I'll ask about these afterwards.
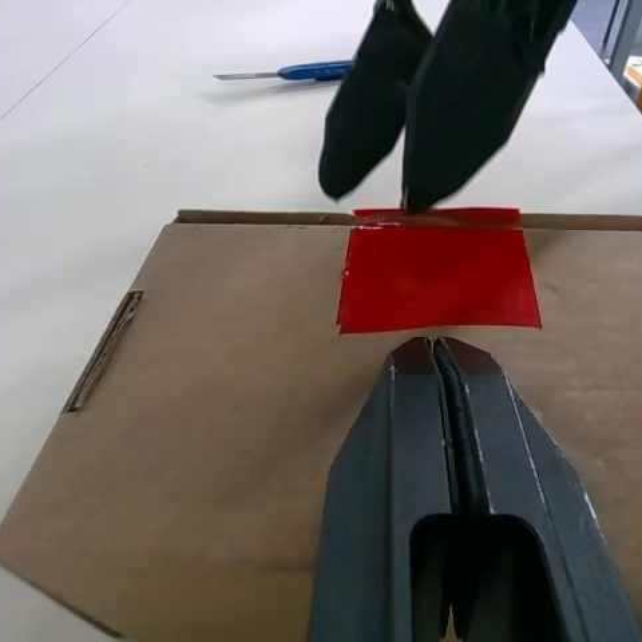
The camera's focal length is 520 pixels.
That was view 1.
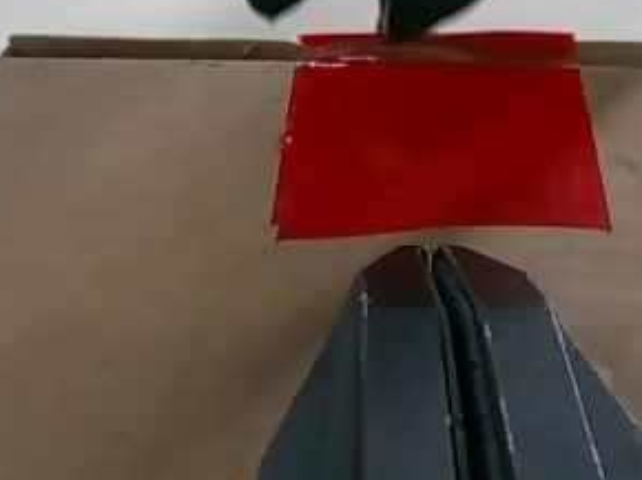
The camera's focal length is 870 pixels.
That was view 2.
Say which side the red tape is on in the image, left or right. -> Right.
